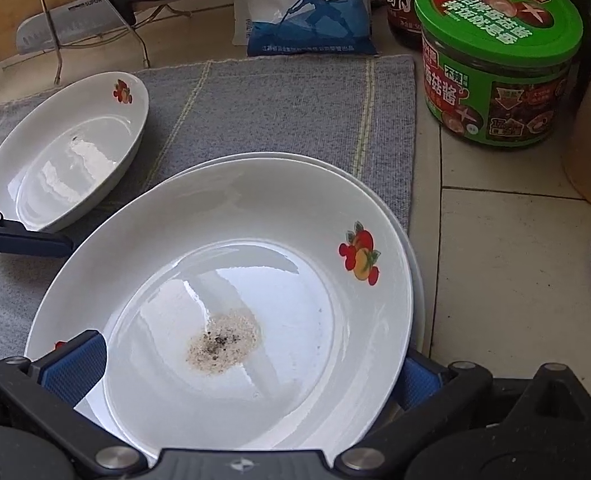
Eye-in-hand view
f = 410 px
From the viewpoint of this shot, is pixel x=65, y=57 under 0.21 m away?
no
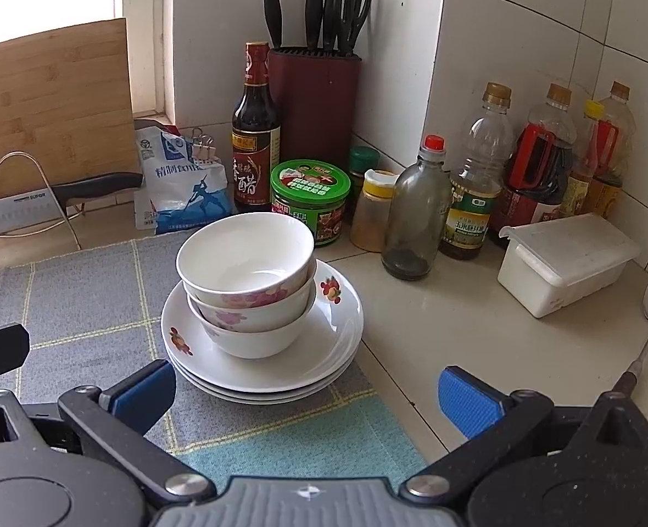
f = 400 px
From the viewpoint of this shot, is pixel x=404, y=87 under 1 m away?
yes
